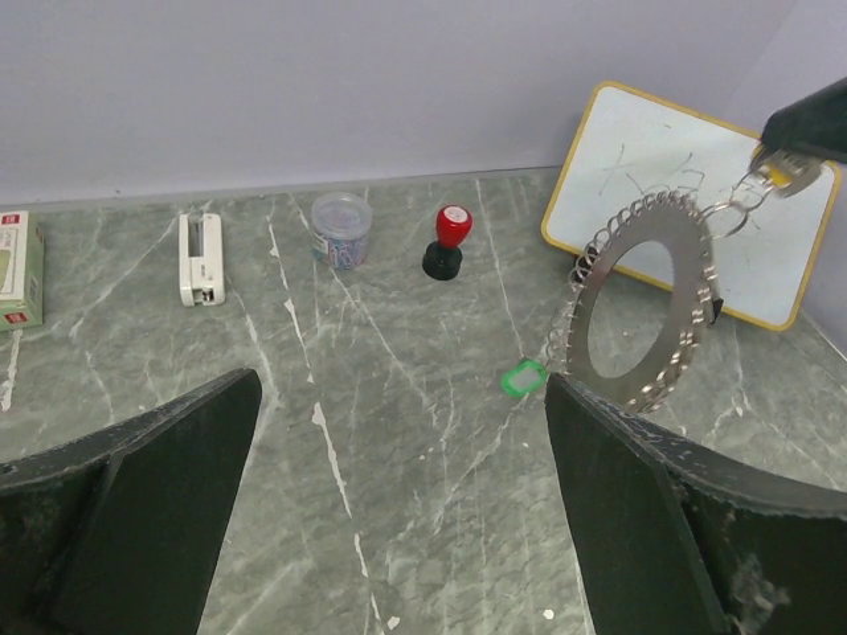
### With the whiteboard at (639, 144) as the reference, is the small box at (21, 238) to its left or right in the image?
left

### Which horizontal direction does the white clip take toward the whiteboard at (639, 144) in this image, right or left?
right

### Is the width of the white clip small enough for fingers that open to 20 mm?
No

